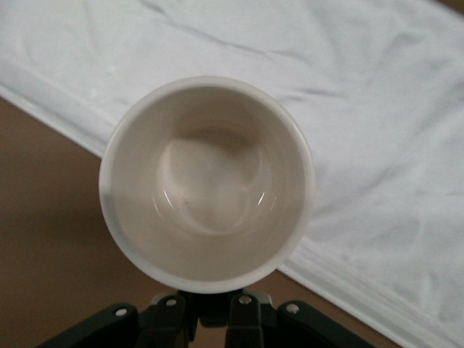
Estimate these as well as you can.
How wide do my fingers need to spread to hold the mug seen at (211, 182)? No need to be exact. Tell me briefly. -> roughly 9 cm
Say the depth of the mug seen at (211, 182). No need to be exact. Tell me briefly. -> It's roughly 19 cm from the lens.
